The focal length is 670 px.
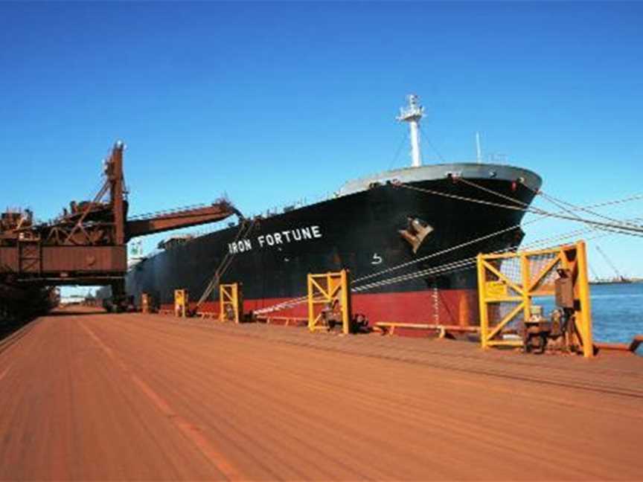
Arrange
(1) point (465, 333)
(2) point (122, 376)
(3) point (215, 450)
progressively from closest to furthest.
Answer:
(3) point (215, 450) → (2) point (122, 376) → (1) point (465, 333)

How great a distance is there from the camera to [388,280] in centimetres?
2291

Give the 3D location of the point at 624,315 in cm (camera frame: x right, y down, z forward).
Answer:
(2620, 641, 5791)

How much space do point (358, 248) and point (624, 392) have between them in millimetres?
16548

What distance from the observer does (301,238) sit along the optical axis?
26.7m

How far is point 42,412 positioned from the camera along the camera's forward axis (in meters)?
8.13

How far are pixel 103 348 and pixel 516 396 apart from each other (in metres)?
12.5

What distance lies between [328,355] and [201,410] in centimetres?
638

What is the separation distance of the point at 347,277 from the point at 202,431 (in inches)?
505

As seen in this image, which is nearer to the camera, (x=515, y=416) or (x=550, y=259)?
(x=515, y=416)

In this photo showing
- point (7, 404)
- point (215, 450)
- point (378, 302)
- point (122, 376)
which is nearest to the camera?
point (215, 450)

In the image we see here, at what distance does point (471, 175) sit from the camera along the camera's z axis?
22.4 meters

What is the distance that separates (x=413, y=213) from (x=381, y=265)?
7.04 ft

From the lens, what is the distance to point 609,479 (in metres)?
4.61

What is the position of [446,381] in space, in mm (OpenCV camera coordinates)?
(1763, 1983, 9398)

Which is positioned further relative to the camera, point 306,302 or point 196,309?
point 196,309

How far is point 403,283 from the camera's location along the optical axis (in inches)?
883

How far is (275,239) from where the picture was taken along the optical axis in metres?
28.7

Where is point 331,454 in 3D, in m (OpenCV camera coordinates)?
(0.08, 1.77, 5.54)

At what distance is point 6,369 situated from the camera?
13.4 metres

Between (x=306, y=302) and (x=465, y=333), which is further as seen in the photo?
(x=306, y=302)

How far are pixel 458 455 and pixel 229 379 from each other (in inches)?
225

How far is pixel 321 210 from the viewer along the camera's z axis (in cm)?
2542
